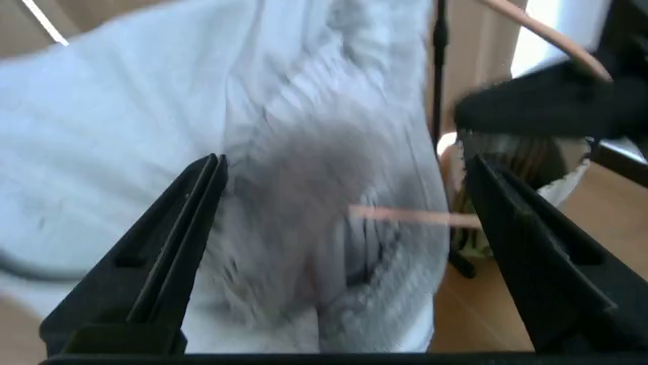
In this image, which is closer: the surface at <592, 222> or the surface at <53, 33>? the surface at <53, 33>
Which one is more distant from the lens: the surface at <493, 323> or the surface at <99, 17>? the surface at <493, 323>
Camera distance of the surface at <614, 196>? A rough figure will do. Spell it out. forty-six inches
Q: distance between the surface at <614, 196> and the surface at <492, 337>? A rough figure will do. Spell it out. twenty-eight inches
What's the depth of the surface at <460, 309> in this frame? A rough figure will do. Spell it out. forty inches
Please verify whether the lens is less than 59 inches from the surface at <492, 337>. yes
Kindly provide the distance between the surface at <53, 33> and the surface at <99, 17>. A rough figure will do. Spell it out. three inches
